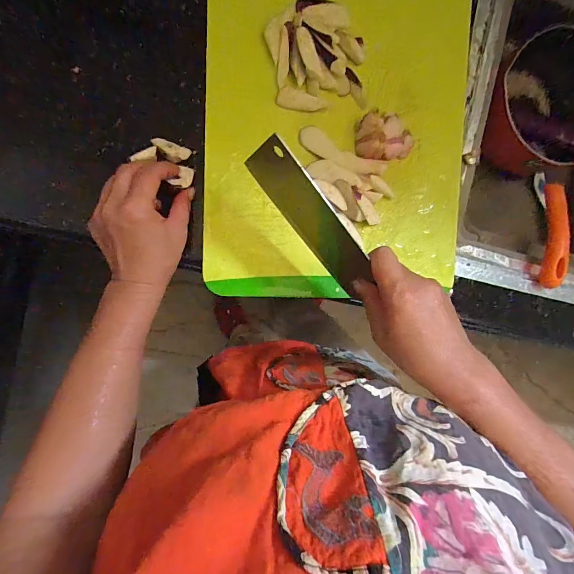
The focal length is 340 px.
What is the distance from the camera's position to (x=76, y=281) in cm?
45.5

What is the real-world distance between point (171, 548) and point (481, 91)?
1.744 feet

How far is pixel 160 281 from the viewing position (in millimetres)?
313

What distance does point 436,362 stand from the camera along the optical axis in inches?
9.94

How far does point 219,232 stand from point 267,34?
206mm

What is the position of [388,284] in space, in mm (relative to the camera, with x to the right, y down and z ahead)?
(78, -2, 258)

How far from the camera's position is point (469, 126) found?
41.5 centimetres

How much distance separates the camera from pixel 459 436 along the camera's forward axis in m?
0.229

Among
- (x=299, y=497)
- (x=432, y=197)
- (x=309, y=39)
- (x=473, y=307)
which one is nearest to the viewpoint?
(x=299, y=497)

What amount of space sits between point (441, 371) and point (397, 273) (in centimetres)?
8.0

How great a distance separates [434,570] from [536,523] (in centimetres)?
8.0

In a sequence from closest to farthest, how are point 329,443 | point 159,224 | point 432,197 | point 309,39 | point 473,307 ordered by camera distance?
point 329,443
point 159,224
point 309,39
point 432,197
point 473,307

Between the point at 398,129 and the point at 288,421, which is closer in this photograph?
the point at 288,421

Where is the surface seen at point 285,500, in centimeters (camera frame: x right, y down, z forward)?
(-0.1, 11.7, 18.6)

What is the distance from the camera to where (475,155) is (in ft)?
1.366

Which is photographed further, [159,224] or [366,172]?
[366,172]

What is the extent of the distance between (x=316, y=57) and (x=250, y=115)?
86 millimetres

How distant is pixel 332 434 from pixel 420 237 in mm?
264

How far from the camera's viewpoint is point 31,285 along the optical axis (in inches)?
15.85

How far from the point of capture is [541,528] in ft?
0.630

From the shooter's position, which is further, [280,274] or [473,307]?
[473,307]

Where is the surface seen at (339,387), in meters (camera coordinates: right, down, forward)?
(0.039, 0.075, 0.252)

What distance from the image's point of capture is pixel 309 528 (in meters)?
0.177
